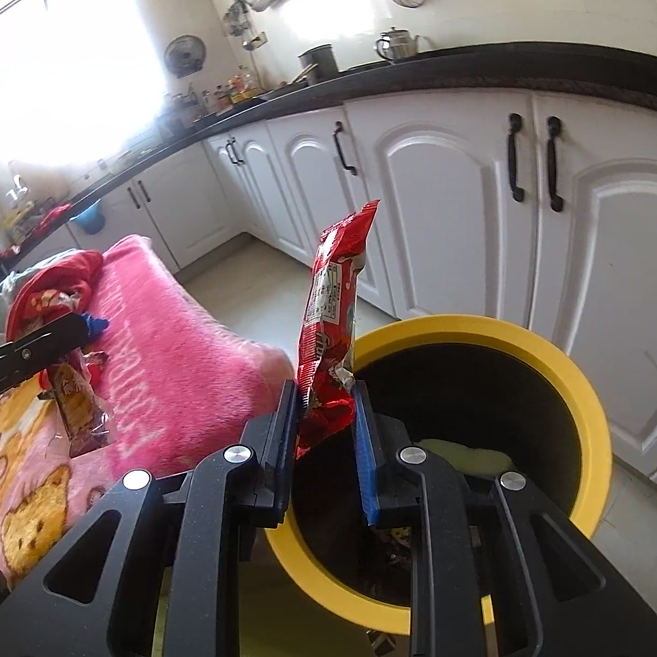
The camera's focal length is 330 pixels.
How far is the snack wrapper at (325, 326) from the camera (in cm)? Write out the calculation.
Actual size ≈ 1.9 cm
Endpoints: (302, 324), (353, 330)
Size in pixels = √((353 - 302)² + (330 - 324)²) = 51 px
Distance from the camera = focal length · actual size / size in pixels = 330 · 1.9 / 51 = 12.3 cm
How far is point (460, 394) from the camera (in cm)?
31.7
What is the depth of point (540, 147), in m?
0.31
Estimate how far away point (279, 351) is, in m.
0.32
